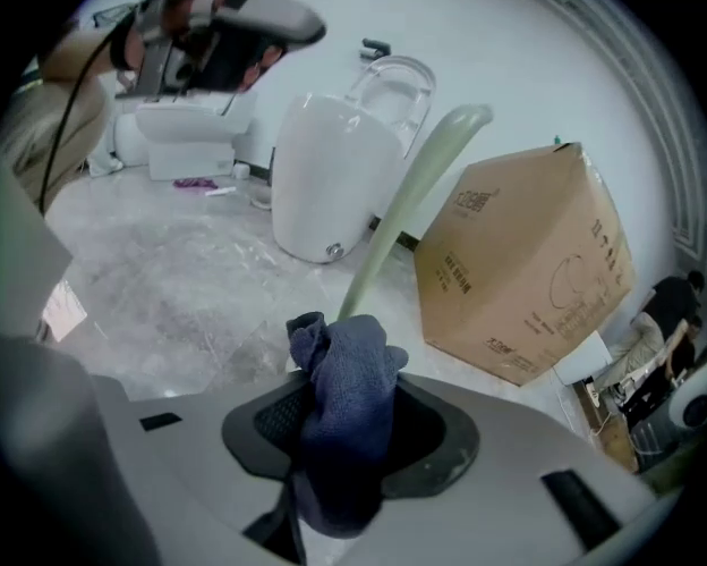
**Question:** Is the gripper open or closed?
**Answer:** Closed on a dark blue cloth

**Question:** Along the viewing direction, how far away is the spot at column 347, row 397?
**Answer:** It's roughly 0.072m from the lens.

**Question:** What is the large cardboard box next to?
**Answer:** The large cardboard box is next to a white toilet-like fixture.

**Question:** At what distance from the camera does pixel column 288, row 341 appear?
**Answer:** Estimated at 0.315m.

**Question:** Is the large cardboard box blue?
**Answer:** No, it is brown.

